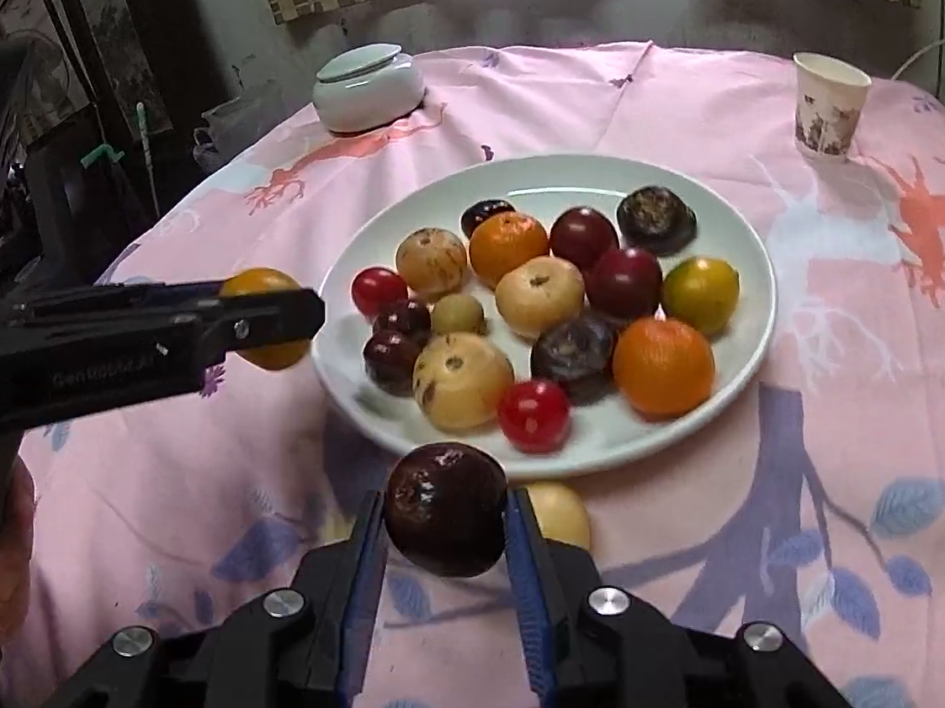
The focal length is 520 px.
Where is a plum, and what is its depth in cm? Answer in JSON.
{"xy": [447, 509], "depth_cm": 12.2}
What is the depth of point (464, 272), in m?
0.318
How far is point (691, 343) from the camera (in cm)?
19.6
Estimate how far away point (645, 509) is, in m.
0.200
